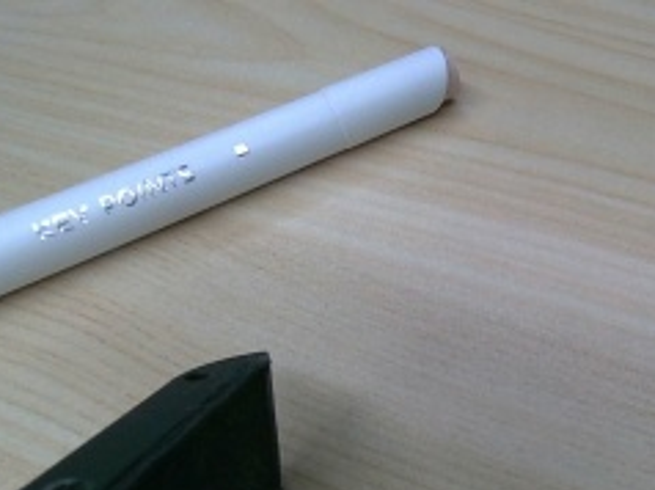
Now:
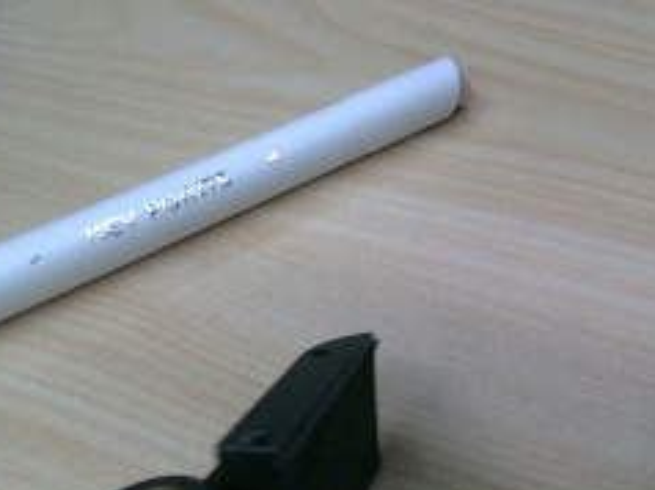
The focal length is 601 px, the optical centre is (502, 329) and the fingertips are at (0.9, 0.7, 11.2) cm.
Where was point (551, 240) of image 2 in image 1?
[540, 248]
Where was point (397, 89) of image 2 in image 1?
[380, 80]
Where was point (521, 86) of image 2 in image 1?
[517, 80]
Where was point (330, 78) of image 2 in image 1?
[312, 67]
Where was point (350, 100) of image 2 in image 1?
[328, 91]
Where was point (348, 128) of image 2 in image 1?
[324, 120]
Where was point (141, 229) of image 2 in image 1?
[95, 225]
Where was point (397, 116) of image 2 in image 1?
[379, 109]
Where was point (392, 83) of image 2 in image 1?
[374, 74]
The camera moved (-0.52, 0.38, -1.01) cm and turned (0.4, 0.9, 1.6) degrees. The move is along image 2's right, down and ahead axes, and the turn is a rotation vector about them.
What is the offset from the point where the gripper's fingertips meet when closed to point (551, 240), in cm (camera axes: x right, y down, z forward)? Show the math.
Same point in image 1: (540, 248)
Lens distortion: small
Without the rotation = (540, 248) rotated by (-0.4, -0.9, -1.6) degrees = (528, 251)
Parallax in x = 528 - 551 = -23 px
Pixels from centre = 528 - 502 = 26 px
Depth = (focal length · move right - pixels from centre · move ahead) / parallax = (601 · (-0.52) - 26 · (-1.01)) / (-23) = (-312.52 - (-26.26)) / (-23) = -286.26 / (-23) = 12.4 cm
Right of the camera = (x - centre x) · depth / focal length = (551 - 502) · 12.4 / 601 = 1.0 cm
Down from the camera = (y - centre y) · depth / focal length = (240 - 329) · 12.4 / 601 = -1.8 cm
From the fingertips = (right, down, depth) - fingertips = (1.0, -1.8, 12.4) - (0.9, 0.7, 11.2) = (0.1, -2.5, 1.2) cm
If I closed now, would that point be between the fingertips? no
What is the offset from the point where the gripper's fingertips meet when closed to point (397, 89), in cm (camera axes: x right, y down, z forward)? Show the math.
Same point in image 1: (380, 80)
Lens distortion: small
Without the rotation = (380, 80) rotated by (-0.4, -0.9, -1.6) degrees = (364, 88)
Parallax in x = 364 - 397 = -33 px
Pixels from centre = 364 - 502 = -138 px
Depth = (focal length · move right - pixels from centre · move ahead) / parallax = (601 · (-0.52) - (-138) · (-1.01)) / (-33) = (-312.52 - 139.38) / (-33) = -451.9 / (-33) = 13.7 cm
Right of the camera = (x - centre x) · depth / focal length = (397 - 502) · 13.7 / 601 = -2.4 cm
Down from the camera = (y - centre y) · depth / focal length = (89 - 329) · 13.7 / 601 = -5.5 cm
From the fingertips = (right, down, depth) - fingertips = (-2.4, -5.5, 13.7) - (0.9, 0.7, 11.2) = (-3.3, -6.2, 2.5) cm
If I closed now, would that point be between the fingertips? no
